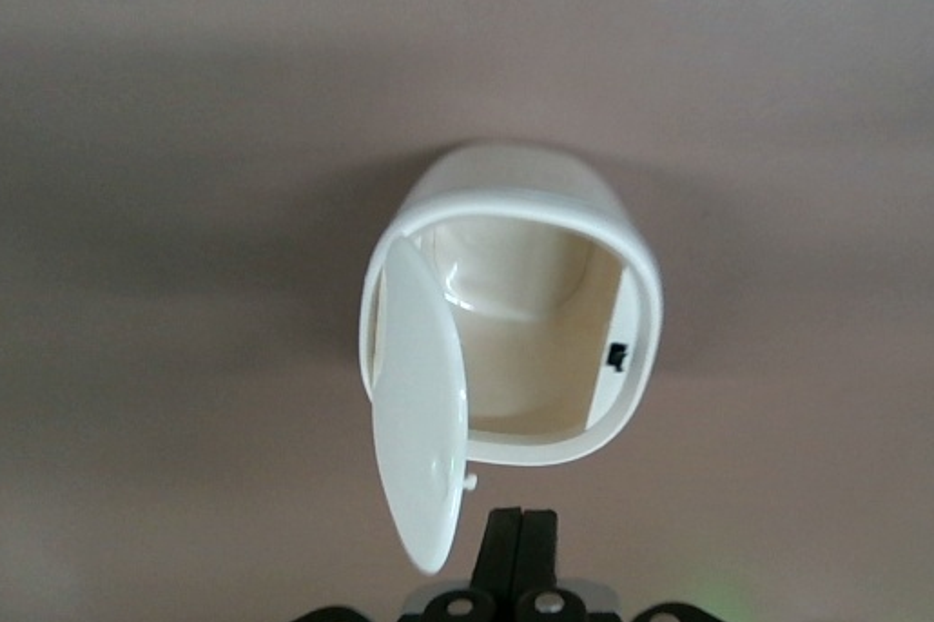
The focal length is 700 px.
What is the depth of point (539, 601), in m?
0.110
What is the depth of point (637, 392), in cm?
32.8
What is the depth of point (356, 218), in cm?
42.3
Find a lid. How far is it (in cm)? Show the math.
Pixel: (416, 378)
Opposite edges: (418, 252), (418, 568)
Size in the image = 568 - 252 = 316 px
True size ≈ 12.2 cm
Depth = focal length * true size / size in the image = 700 * 12.2 / 316 = 27.0 cm
